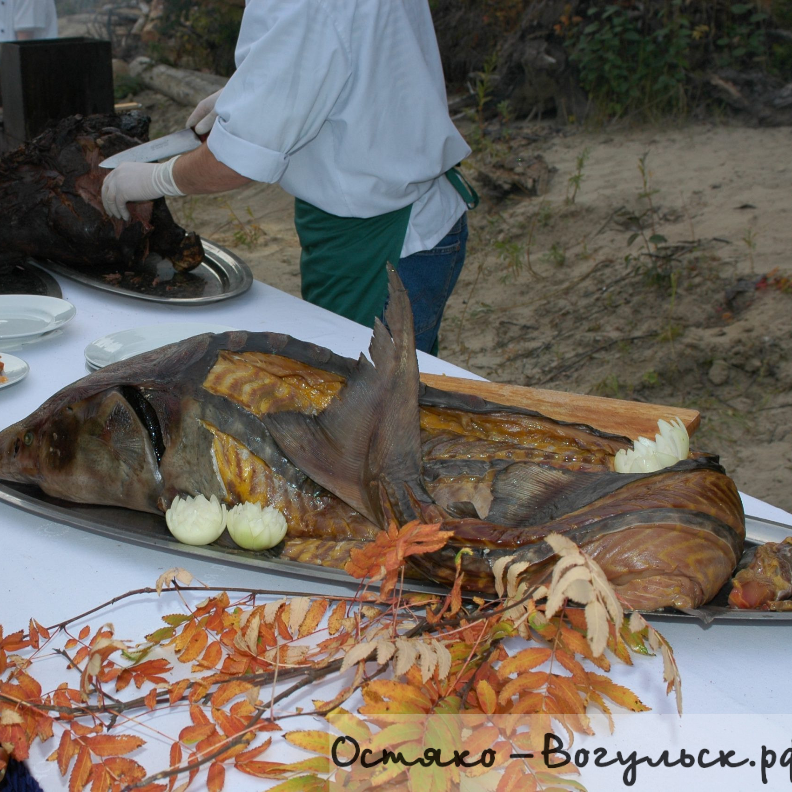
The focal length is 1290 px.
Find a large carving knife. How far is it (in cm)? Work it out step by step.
Location: (157, 149)
Opposite edges: (98, 163), (201, 138)
Size in the image = sqrt((201 - 98)**2 + (163 - 138)**2) = 106 px
Actual size ~ 20.6 cm
Distance from the camera = focal length * actual size / size in the image = 1290 * 20.6 / 106 = 250.7 cm
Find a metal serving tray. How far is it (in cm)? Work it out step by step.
Location: (169, 282)
Opposite edges: (35, 263), (250, 278)
Size in the image = sqrt((250 - 35)**2 + (278 - 263)**2) = 216 px
Actual size ~ 42.1 cm
Distance from the camera = focal length * actual size / size in the image = 1290 * 42.1 / 216 = 251.4 cm
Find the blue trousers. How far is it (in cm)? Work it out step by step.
Location: (433, 282)
Opposite edges: (418, 348), (464, 212)
Size in the image = sqrt((464 - 418)**2 + (348 - 212)**2) = 144 px
Actual size ~ 27.8 cm
Distance from the camera = focal length * actual size / size in the image = 1290 * 27.8 / 144 = 249.0 cm
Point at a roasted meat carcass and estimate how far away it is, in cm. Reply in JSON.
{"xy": [45, 211], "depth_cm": 255.7}
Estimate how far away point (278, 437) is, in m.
1.622
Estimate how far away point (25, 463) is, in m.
1.721
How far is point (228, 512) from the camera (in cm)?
161.6
